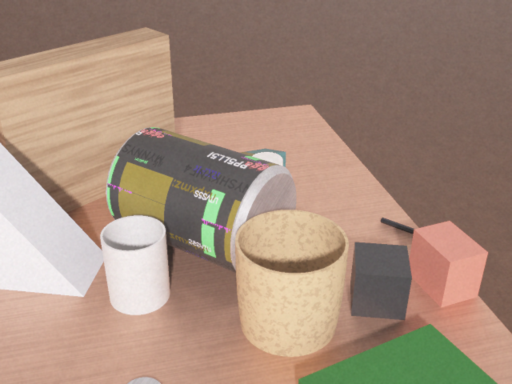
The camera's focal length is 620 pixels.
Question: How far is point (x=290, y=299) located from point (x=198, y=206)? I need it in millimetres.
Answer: 89 mm.

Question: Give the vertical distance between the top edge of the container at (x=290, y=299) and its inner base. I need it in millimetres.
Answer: 55 mm.

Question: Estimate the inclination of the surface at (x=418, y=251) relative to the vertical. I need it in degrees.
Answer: 0°.

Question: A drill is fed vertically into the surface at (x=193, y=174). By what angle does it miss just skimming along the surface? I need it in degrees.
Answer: 57°.

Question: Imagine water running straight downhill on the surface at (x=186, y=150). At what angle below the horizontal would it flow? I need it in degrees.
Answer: 9°.

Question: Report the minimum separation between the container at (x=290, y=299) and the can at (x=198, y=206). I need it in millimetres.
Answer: 5 mm.

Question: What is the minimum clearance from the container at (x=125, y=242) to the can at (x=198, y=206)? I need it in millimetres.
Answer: 10 mm.

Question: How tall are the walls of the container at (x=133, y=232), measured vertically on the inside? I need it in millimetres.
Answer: 43 mm.

